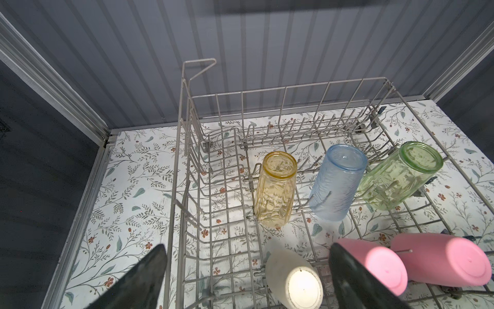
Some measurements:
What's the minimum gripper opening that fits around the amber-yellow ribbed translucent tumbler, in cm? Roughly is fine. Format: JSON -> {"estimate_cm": 7}
